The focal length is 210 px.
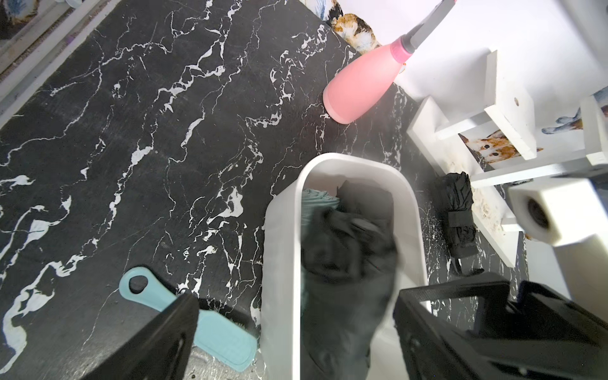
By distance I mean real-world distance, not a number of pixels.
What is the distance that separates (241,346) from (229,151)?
22.6 cm

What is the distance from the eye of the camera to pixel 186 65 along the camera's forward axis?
0.974ft

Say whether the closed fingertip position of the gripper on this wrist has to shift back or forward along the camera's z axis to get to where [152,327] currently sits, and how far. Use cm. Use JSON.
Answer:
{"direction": "back", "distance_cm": 2.3}

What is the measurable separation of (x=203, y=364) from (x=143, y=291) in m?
0.101

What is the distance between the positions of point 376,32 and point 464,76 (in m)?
0.225

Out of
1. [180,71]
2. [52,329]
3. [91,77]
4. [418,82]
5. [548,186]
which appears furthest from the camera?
[418,82]

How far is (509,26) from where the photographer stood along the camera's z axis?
38.2 cm

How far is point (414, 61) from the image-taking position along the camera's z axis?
0.488 metres

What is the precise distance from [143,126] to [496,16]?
593mm

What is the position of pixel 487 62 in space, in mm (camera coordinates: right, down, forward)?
(369, -223, 412)

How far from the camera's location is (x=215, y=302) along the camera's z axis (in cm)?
25.6

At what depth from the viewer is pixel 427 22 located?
25.2cm

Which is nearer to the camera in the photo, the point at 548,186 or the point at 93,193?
the point at 548,186

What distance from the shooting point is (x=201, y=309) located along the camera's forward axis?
0.248 m

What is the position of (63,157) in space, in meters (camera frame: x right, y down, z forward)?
(-0.244, -0.027, 0.221)

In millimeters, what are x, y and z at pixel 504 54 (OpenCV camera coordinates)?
(408, -242, 418)

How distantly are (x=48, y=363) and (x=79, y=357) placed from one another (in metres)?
0.021

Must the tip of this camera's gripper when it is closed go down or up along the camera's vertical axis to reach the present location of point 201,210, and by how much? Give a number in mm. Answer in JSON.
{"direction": "up", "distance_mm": 21}

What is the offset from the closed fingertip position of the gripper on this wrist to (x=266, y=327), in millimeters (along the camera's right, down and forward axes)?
(-35, 97, 141)

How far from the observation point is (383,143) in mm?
452

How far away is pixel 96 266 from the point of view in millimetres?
215

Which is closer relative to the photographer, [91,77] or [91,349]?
[91,349]

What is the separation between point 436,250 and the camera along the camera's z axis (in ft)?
1.496

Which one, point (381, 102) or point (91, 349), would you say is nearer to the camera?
point (91, 349)

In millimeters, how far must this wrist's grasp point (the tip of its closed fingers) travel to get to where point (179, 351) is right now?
49

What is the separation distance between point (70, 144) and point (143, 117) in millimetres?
73

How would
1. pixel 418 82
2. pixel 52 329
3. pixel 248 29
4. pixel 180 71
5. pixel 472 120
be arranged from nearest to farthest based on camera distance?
pixel 52 329 < pixel 180 71 < pixel 248 29 < pixel 472 120 < pixel 418 82
